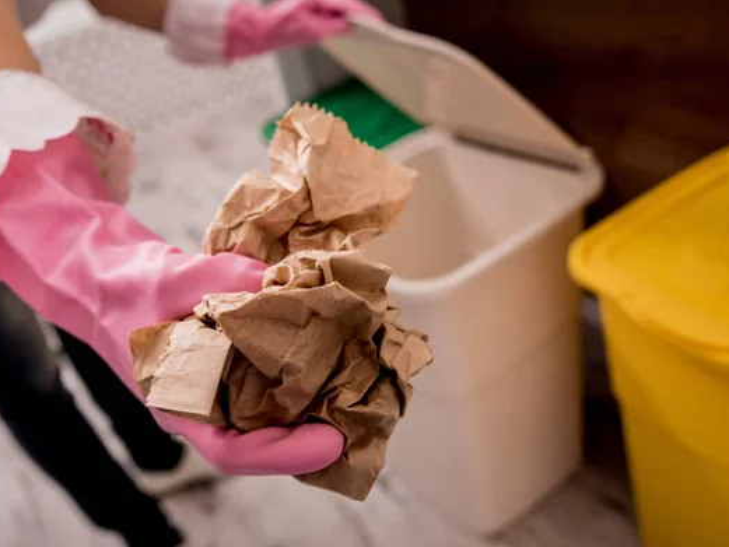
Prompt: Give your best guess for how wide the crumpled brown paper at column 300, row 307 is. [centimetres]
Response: 17.6 centimetres

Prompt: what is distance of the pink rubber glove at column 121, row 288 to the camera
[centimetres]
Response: 74.1 centimetres

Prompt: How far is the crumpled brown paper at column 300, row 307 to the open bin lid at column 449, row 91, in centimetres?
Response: 44.3 centimetres

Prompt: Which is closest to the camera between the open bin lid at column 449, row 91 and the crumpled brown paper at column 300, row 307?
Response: The crumpled brown paper

